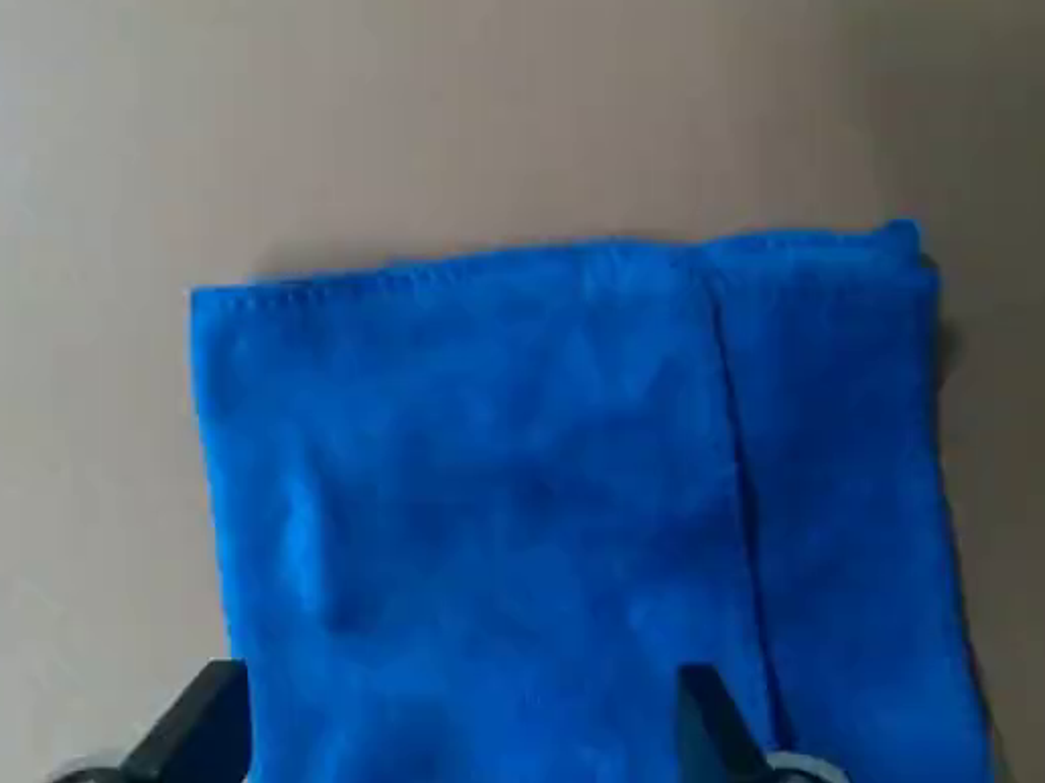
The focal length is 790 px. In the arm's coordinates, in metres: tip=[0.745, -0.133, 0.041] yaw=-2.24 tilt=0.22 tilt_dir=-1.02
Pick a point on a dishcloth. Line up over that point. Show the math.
Dishcloth: pixel (510, 540)
Spot straight below the gripper: (465, 658)
Gap right in the image ≈ 0.009 m
Gap up in the image ≈ 0.025 m
Image right, in the arm's axes = (cos(yaw), sin(yaw)) = (cos(-2.24), sin(-2.24)) = (-0.620, -0.784)
Image up, in the arm's axes = (-sin(yaw), cos(yaw)) = (0.784, -0.620)
Move = gap right × image right + gap up × image up = 0.009 × (-0.620, -0.784) + 0.025 × (0.784, -0.620) = (0.014, -0.023) m
Target = tip + move = (0.745, -0.133) + (0.014, -0.023) = (0.759, -0.156) m
Distance to move = √(0.014² + (-0.023)²) = 0.027 m
Lined up before moving (within 0.02 m)? 0.027 ≥ 0.02, so no
